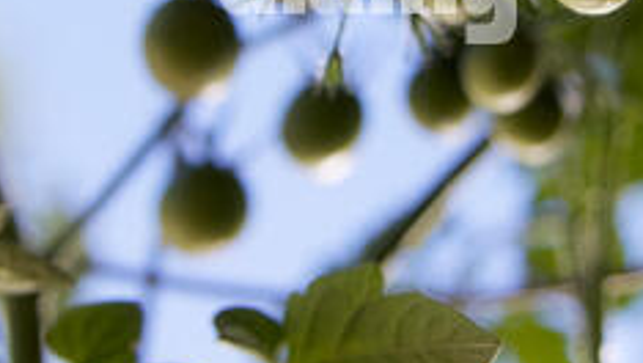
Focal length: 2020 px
Q: what depth is the green leaf at [380, 336] at
A: 0.330 m
Q: Now find how far the green leaf at [380, 336] is from the curved branch at [421, 207].
A: 0.130 m
Q: Guess how far the curved branch at [421, 207] is from the lens.
A: 0.459 m
Q: Tell me how far into the scene the point at [309, 141] sits, measured from the camera.
A: 0.420 m
Q: Based on this photo, what's the distance between the point at [309, 141] and the point at [545, 320]?
A: 0.191 m
Q: Distance, the point at [603, 133] to the point at [399, 303]?
A: 0.202 m
Q: Need depth of the point at [399, 303] from the camera.
A: 0.329 m
Q: Let me know the depth of the point at [603, 133].
A: 0.522 m
